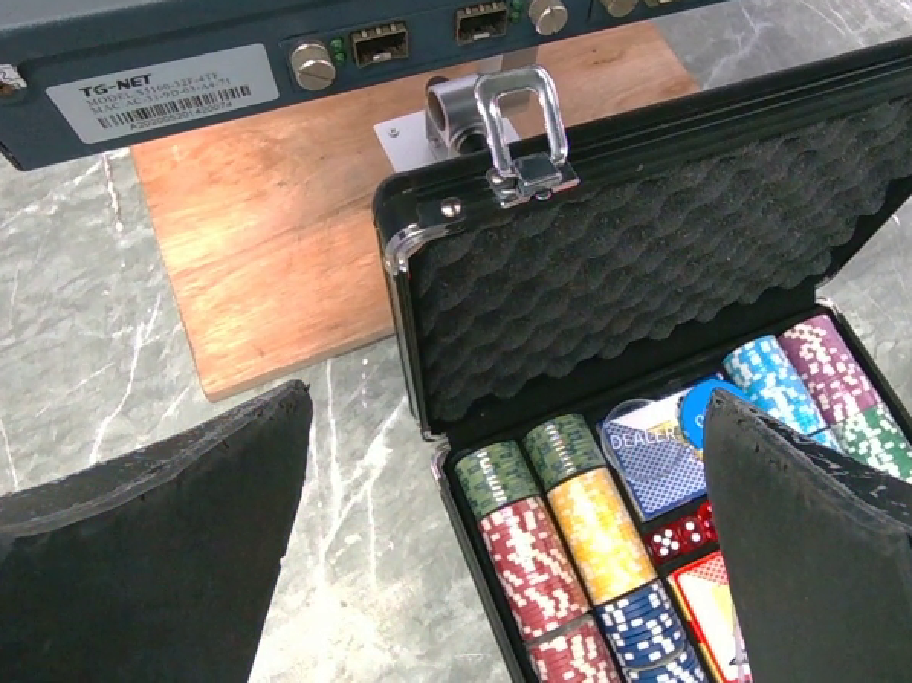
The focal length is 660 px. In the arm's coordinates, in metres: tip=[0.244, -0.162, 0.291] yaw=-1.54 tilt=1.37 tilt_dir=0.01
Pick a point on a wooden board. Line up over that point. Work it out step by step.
Wooden board: at (257, 182)
Going straight down, the gripper lands at: (464, 558)
Offset right in the picture ≈ -0.167 m
Offset up in the picture ≈ 0.256 m
Picture right, in the arm's axes = (cos(yaw), sin(yaw)) = (cos(-1.54), sin(-1.54)) = (0.031, -1.000)
Picture up, in the arm's axes = (-sin(yaw), cos(yaw)) = (1.000, 0.031)
Move = offset right × picture right + offset up × picture up = -0.167 × (0.031, -1.000) + 0.256 × (1.000, 0.031) = (0.251, 0.175) m
Goal = tip + move = (0.244, -0.162) + (0.251, 0.175) = (0.495, 0.013) m
Distance to move = √(0.251² + 0.175²) = 0.306 m
Lined up before the move (within 0.02 m)? 0.306 ≥ 0.02, so no
